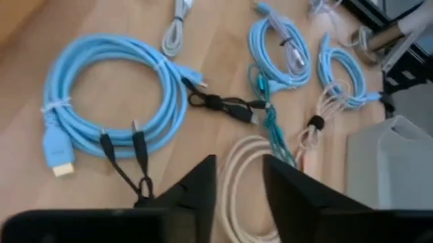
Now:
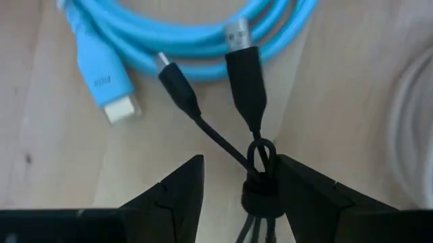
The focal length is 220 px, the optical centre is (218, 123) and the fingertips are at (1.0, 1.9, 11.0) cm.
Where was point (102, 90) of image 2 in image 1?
[56, 157]
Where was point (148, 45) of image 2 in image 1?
[90, 137]
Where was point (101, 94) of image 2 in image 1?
[54, 160]
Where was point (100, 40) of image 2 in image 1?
[62, 131]
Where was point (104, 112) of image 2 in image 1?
[52, 170]
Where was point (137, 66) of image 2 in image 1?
[79, 147]
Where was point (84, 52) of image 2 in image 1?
[51, 136]
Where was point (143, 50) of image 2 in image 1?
[87, 139]
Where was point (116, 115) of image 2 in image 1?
[60, 172]
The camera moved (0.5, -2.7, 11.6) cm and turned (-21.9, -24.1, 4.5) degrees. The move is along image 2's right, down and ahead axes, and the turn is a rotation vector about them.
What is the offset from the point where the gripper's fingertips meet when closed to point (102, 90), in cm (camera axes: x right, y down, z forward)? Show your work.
In image 1: (56, 157)
Lens distortion: small
Corrected for the turn = (56, 157) rotated by (21.9, 24.1, -4.5) degrees = (170, 79)
Disparity in x = 170 - 102 = 68 px
Pixels from centre = 170 - 218 = -48 px
Depth = (focal length × move right - pixels from centre × move ahead) / disparity = (220 × 0.5 - (-48) × 11.6) / 68 = (110 - (-556.8)) / 68 = 666.8 / 68 = 9.8 cm
Right of the camera = (x - centre x) × depth / focal length = (102 - 218) × 9.8 / 220 = -5.2 cm
Down from the camera = (y - centre y) × depth / focal length = (90 - 123) × 9.8 / 220 = -1.5 cm
Offset = (right, down, depth) - fingertips = (-5.2, -1.5, 9.8) - (1.0, 1.9, 11.0) = (-6.2, -3.4, -1.2) cm
If I closed now, would that point be between the fingertips? no
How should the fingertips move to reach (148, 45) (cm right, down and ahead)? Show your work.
In image 1: (90, 137)
Lens distortion: small
Corrected for the turn = (90, 137) rotated by (21.9, 24.1, -4.5) degrees = (191, 59)
Disparity in x = 191 - 148 = 43 px
Pixels from centre = 191 - 218 = -27 px
Depth = (focal length × move right - pixels from centre × move ahead) / disparity = (220 × 0.5 - (-27) × 11.6) / 43 = (110 - (-313.2)) / 43 = 423.2 / 43 = 9.8 cm
Right of the camera = (x - centre x) × depth / focal length = (148 - 218) × 9.8 / 220 = -3.1 cm
Down from the camera = (y - centre y) × depth / focal length = (45 - 123) × 9.8 / 220 = -3.5 cm
Offset = (right, down, depth) - fingertips = (-3.1, -3.5, 9.8) - (1.0, 1.9, 11.0) = (-4.1, -5.4, -1.2) cm
If I closed now, would that point be between the fingertips? no
